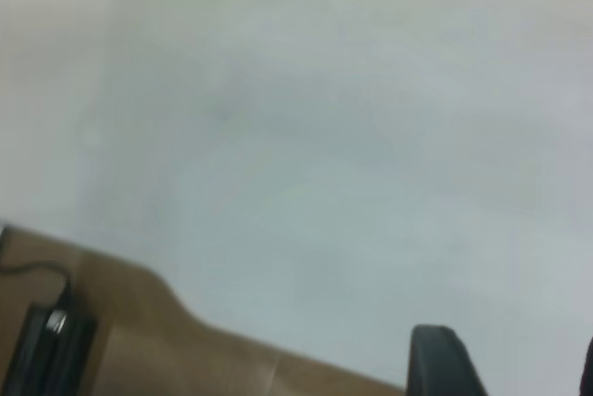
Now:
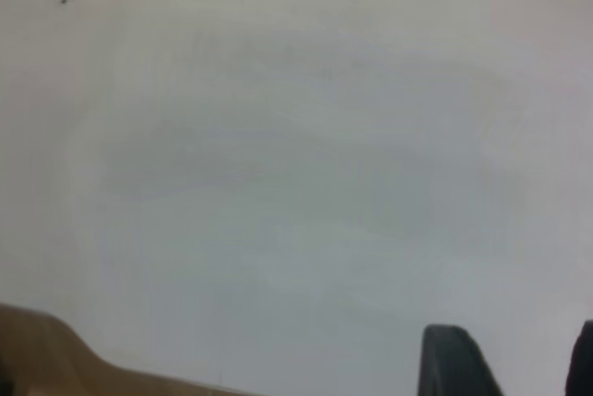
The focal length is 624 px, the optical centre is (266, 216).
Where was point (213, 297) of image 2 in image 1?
[304, 267]
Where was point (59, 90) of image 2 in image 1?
[168, 48]
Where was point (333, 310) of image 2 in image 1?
[426, 291]
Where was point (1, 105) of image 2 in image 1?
[113, 61]
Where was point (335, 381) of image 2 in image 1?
hidden
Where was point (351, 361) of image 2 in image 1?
hidden
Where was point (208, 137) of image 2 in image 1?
[311, 105]
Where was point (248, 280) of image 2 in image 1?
[340, 253]
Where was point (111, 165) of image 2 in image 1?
[214, 127]
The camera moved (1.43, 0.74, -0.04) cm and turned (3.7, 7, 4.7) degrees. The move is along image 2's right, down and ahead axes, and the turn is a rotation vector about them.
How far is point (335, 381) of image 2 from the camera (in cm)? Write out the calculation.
Same point in image 1: hidden, so can't triangulate
Depth by eye: about 40.7 cm
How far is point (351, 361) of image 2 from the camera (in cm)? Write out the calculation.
Same point in image 1: hidden, so can't triangulate
Depth by eye: about 41.1 cm
